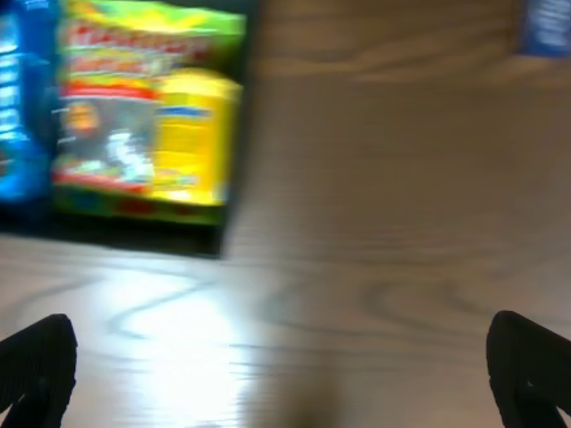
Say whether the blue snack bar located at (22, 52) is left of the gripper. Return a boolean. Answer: True
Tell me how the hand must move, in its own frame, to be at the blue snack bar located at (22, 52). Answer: 188 mm to the left, 36 mm up, 250 mm forward
